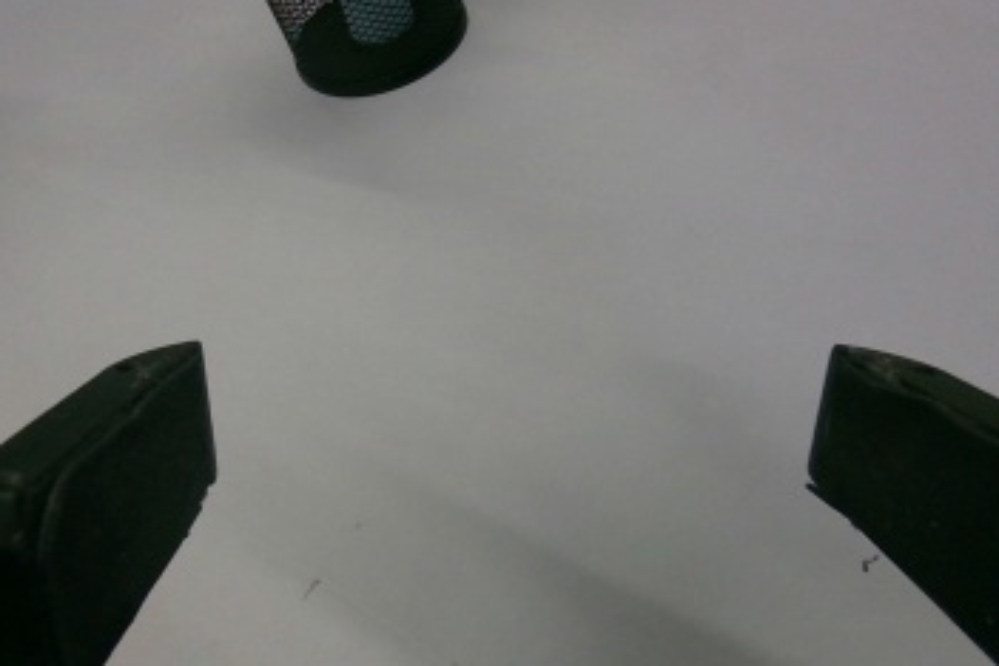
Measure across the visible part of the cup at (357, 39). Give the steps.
Actual size ≈ 7.4 cm
Opposite edges: (288, 39), (462, 39)
Size in pixels = 462 − 288 = 174 px
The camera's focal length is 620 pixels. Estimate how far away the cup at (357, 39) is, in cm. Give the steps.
Depth = focal length × actual size ÷ size in pixels = 620 × 7.4 ÷ 174 = 26.4 cm
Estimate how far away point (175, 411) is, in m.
0.076
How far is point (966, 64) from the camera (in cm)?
20.5
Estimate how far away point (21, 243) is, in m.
0.268
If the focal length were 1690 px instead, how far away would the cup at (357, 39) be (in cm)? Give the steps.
Depth = focal length × actual size ÷ size in pixels = 1690 × 7.4 ÷ 174 = 71.9 cm
